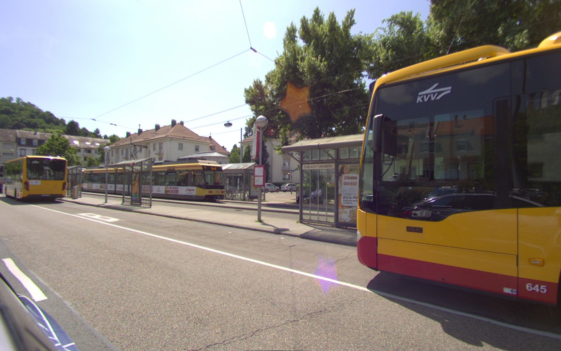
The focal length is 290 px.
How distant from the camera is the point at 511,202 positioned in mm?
3005

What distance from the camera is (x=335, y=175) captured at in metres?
8.98

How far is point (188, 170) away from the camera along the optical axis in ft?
74.2

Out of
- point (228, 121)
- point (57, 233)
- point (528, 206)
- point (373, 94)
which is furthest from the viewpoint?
point (228, 121)

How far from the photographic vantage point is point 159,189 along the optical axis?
997 inches

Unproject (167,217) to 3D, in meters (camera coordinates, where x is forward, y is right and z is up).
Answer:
(11.97, -4.47, -1.71)

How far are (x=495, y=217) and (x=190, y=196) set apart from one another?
2124 centimetres

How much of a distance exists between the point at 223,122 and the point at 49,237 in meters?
12.0

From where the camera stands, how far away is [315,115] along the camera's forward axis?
21.1 meters

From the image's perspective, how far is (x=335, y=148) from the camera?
902 cm

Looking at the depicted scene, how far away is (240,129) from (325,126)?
33730 millimetres

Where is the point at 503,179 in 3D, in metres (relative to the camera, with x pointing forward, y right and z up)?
(3.04, 2.38, -0.05)

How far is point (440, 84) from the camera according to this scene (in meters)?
3.55

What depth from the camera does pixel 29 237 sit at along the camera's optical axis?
7476 millimetres

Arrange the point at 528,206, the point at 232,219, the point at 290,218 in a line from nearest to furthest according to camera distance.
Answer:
the point at 528,206
the point at 232,219
the point at 290,218

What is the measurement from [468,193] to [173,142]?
6131 cm

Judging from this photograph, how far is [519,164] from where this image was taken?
300 cm

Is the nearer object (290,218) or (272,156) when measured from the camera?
(290,218)

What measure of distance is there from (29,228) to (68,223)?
114cm

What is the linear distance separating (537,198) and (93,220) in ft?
40.3

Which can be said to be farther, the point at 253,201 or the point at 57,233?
the point at 253,201

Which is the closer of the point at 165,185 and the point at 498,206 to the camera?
the point at 498,206

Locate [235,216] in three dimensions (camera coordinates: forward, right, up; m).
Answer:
(11.31, -1.56, -1.58)
